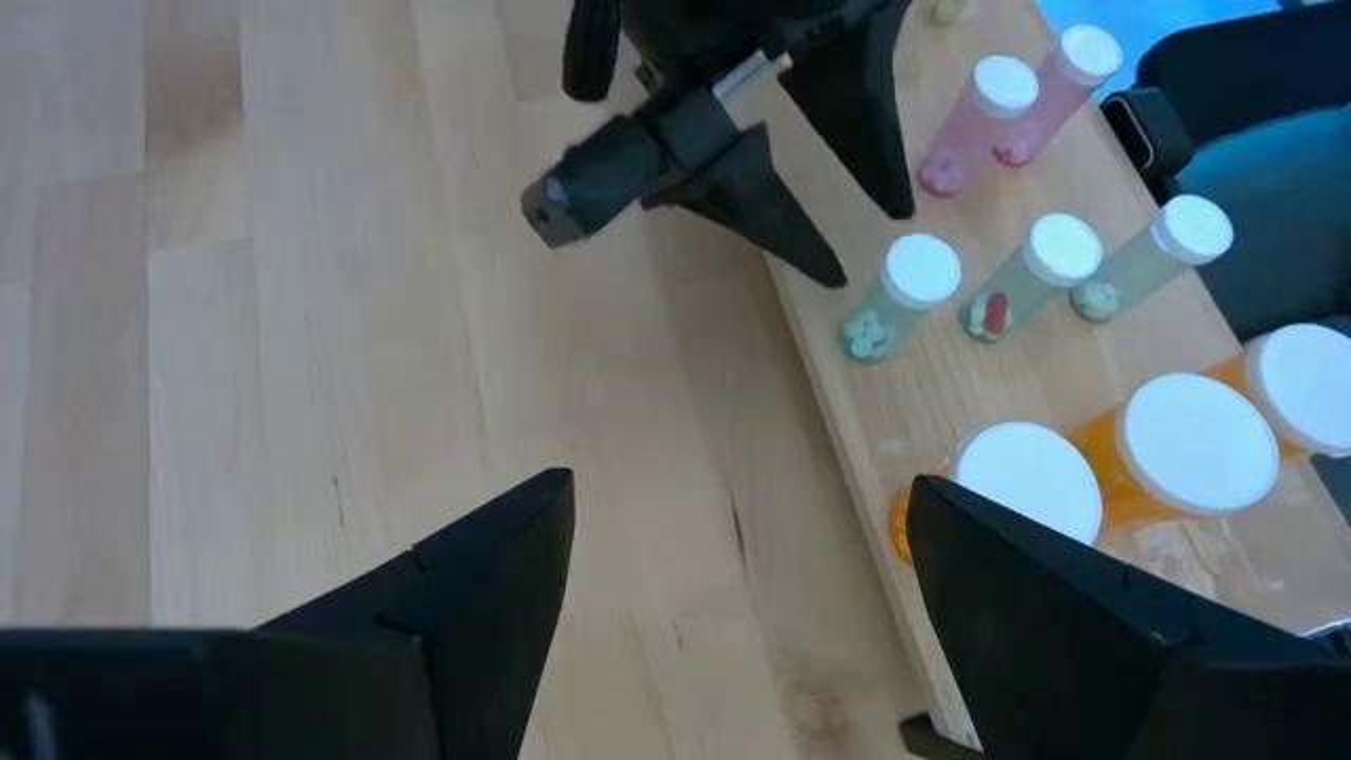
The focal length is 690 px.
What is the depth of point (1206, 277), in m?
0.626
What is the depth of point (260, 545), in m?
0.283
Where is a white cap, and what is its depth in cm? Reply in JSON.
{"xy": [1193, 431], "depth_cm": 21.4}
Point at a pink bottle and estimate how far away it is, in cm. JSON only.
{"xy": [997, 98], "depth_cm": 26.6}
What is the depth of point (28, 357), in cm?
30.2
